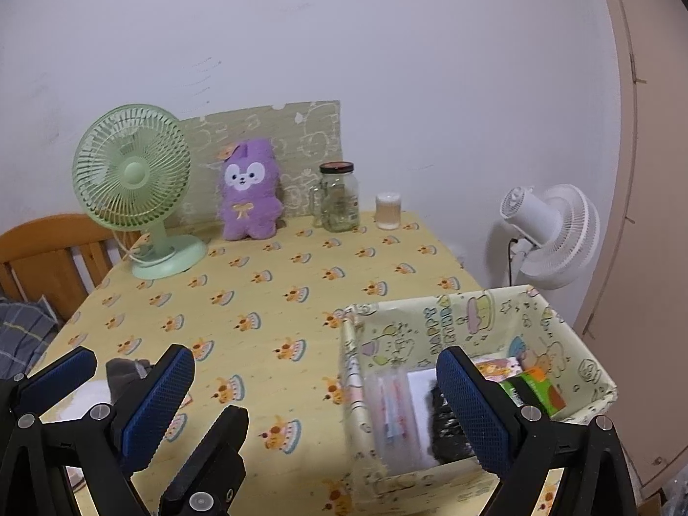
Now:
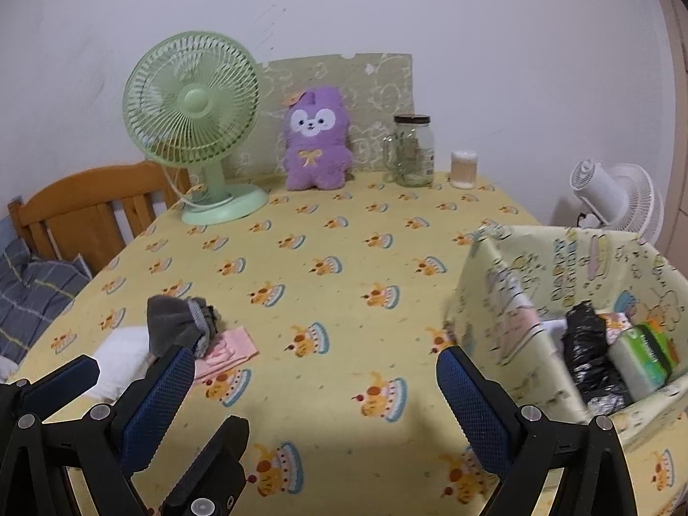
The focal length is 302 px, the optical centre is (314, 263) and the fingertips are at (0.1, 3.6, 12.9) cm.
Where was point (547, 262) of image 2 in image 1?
[418, 327]
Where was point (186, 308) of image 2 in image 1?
[134, 369]
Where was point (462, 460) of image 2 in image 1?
[341, 484]
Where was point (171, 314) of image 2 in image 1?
[123, 375]
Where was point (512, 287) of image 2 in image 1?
[351, 367]
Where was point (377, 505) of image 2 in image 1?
[274, 514]
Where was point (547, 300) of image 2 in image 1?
[426, 354]
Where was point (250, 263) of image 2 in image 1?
[187, 320]
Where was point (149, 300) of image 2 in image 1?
[106, 363]
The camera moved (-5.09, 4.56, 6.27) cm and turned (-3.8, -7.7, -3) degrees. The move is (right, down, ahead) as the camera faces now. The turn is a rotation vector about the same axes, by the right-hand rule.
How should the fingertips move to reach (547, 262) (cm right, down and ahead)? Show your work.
Same point in image 1: (418, 327)
Lens distortion: too large to triangulate
Depth by eye ~ 17.5 cm
Right of the camera ~ 17.2 cm
Down from the camera ~ -0.1 cm
Offset = (right, down, depth) - fingertips = (17.2, -0.1, 17.5) - (0.1, 3.6, 12.9) = (17.1, -3.7, 4.6) cm
Between the fingers? no
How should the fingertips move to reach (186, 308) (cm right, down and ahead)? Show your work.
Same point in image 1: (134, 369)
Lens distortion: too large to triangulate
Depth by eye ~ 21.7 cm
Right of the camera ~ -9.9 cm
Down from the camera ~ 3.5 cm
Offset = (right, down, depth) - fingertips = (-9.9, 3.5, 21.7) - (0.1, 3.6, 12.9) = (-10.0, -0.1, 8.8) cm
Between the fingers? no
